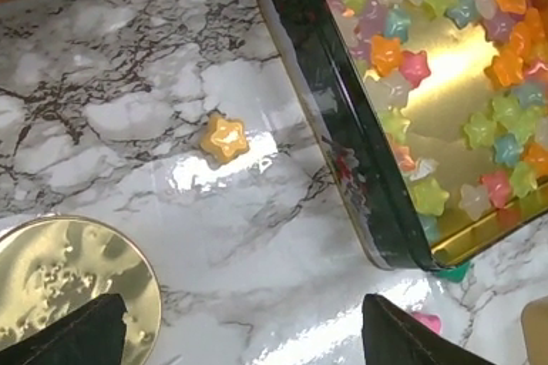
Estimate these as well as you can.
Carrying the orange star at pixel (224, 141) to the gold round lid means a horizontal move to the left in the frame.
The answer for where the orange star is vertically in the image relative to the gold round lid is up.
